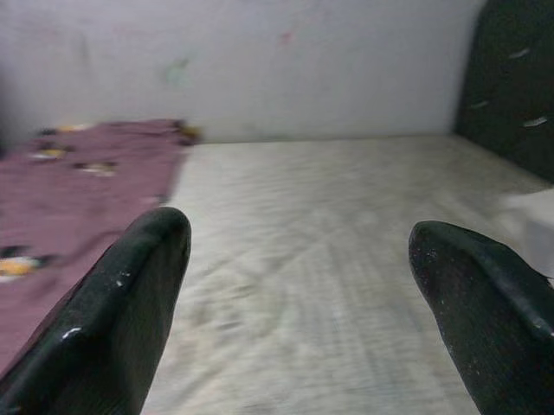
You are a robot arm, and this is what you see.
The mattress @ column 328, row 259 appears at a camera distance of 717 mm.
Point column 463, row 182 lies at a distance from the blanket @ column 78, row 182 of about 1103 mm.
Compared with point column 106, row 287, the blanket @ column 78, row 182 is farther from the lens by 924 mm.
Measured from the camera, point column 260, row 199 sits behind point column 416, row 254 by 848 mm.
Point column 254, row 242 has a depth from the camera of 774 mm.
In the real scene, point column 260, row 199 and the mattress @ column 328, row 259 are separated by 303 mm, point to point.
